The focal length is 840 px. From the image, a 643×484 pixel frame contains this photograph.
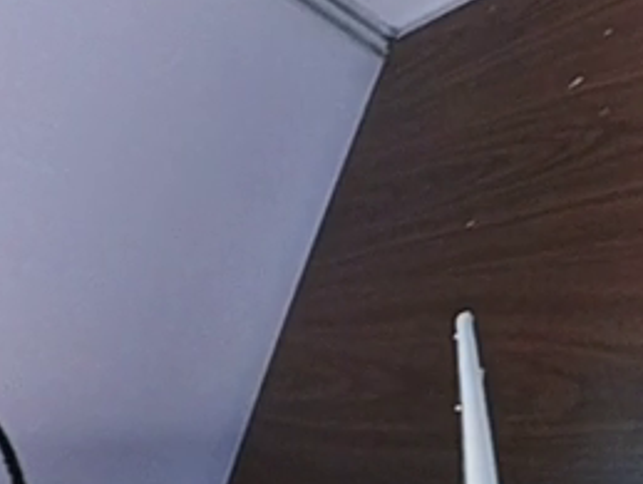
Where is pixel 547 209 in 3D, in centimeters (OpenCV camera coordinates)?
(16.3, -2.3, 59.4)

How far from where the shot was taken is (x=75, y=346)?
2.699 ft

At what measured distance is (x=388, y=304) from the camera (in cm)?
72.4

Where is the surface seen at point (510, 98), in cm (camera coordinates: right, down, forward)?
(16.3, -12.5, 71.3)

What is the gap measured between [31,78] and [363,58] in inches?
16.62

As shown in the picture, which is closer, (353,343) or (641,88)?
(641,88)

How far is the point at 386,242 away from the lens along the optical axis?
778mm

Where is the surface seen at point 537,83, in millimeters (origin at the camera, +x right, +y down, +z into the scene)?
(181, -134, 684)

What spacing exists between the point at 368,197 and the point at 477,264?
232 millimetres

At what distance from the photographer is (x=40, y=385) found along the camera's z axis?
798 mm

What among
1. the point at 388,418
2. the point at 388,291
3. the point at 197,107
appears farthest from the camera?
the point at 197,107

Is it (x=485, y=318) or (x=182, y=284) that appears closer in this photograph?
(x=485, y=318)

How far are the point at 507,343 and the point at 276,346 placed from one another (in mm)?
360

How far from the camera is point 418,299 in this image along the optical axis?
27.03 inches

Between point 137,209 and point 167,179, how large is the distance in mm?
48

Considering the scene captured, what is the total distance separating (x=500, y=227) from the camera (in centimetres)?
63.4

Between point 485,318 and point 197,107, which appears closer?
point 485,318

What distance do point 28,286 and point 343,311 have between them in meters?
0.315

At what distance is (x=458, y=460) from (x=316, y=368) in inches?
9.85

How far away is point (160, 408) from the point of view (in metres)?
0.854

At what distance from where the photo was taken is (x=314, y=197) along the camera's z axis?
0.983 metres

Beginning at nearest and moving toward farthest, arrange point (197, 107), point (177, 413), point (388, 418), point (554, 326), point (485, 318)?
point (554, 326) → point (485, 318) → point (388, 418) → point (177, 413) → point (197, 107)

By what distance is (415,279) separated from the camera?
0.704 metres
